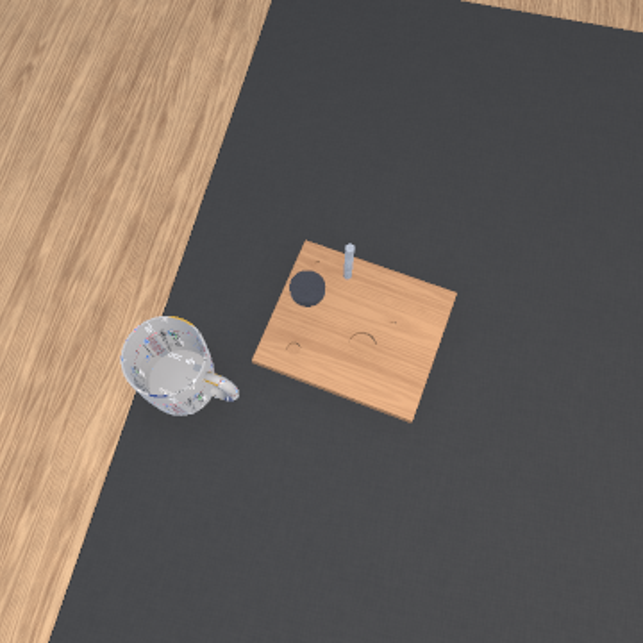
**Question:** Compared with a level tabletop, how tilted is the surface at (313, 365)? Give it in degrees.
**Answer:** roughly 0 degrees

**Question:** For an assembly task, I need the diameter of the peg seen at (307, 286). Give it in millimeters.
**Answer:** roughly 37 mm

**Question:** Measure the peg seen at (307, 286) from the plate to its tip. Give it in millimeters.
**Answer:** roughly 10 mm

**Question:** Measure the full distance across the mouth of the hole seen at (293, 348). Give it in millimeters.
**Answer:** roughly 14 mm

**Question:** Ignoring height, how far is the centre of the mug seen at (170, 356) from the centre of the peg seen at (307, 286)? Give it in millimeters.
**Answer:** roughly 156 mm

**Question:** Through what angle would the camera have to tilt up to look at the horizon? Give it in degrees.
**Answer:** roughly 69 degrees

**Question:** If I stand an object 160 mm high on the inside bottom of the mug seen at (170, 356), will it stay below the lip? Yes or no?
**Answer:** no

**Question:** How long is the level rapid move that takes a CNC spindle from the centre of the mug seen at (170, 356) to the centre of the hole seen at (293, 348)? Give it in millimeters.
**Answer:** roughly 115 mm

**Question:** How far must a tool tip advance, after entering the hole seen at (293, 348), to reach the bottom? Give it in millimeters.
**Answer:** roughly 6 mm

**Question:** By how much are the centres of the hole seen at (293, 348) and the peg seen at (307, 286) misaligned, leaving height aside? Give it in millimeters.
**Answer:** roughly 64 mm

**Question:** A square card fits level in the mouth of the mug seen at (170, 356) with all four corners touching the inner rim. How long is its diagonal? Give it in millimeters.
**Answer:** roughly 71 mm

